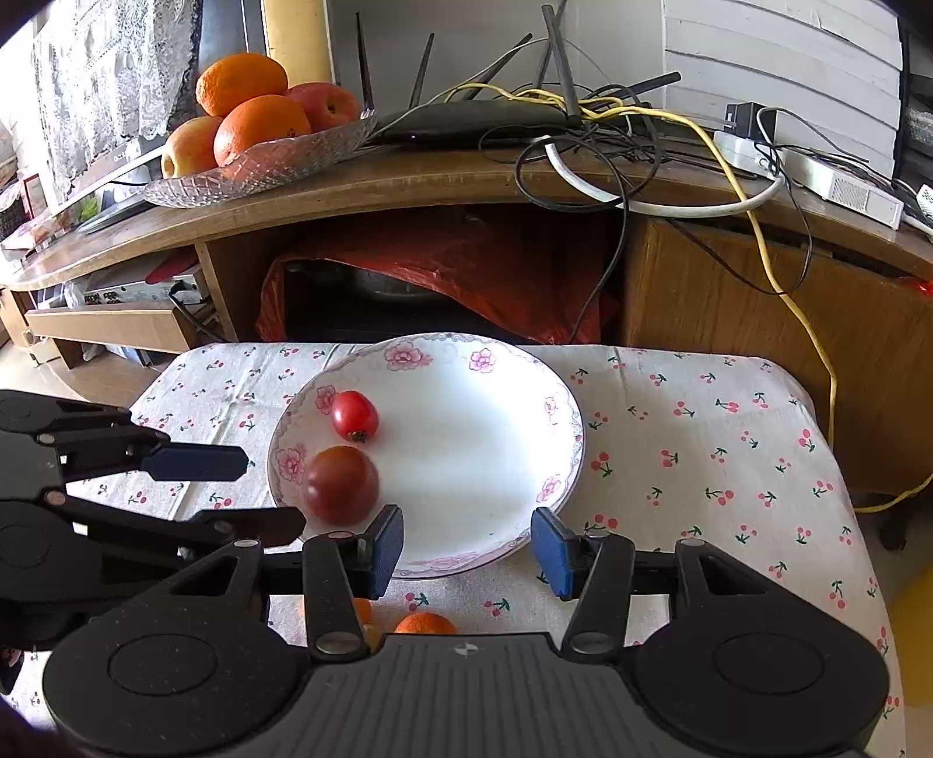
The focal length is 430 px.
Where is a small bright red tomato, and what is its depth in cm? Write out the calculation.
Location: (354, 416)
Endpoints: (330, 413), (379, 419)
Size in pixels = sqrt((379 - 330)^2 + (419 - 413)^2) = 49 px
Physical size: about 3.0 cm
Depth = focal length * physical size / size in pixels = 430 * 3.0 / 49 = 26.3 cm
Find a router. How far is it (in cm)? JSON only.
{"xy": [473, 120], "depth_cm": 34.1}
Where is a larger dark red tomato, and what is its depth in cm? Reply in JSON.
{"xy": [342, 484], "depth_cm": 20.5}
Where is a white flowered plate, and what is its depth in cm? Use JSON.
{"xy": [496, 420], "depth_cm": 27.5}
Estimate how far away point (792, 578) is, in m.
0.17
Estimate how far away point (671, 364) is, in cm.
29.7
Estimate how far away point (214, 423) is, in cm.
29.8
